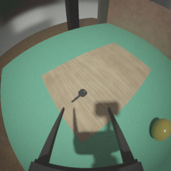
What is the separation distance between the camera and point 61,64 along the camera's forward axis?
0.290 metres

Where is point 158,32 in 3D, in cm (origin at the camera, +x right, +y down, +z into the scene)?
(58.1, -42.0, 33.9)

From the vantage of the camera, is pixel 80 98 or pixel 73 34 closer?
pixel 80 98

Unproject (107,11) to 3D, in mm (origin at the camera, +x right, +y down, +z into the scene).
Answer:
(565, -1951, 1385)

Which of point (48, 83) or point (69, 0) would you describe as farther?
point (69, 0)

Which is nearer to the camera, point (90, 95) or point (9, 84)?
point (90, 95)

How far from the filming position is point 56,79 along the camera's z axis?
250 millimetres

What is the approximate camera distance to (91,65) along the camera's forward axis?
28.2 centimetres

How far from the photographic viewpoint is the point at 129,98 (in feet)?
0.700

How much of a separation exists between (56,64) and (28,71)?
13.4cm

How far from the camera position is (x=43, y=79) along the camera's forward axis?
0.250 meters

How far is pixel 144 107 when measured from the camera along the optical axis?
0.197m

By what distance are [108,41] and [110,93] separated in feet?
1.072

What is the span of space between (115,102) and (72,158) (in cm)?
18.7

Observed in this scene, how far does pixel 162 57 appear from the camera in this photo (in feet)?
1.203

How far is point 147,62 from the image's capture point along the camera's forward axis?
314mm

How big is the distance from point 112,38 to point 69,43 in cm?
26.9
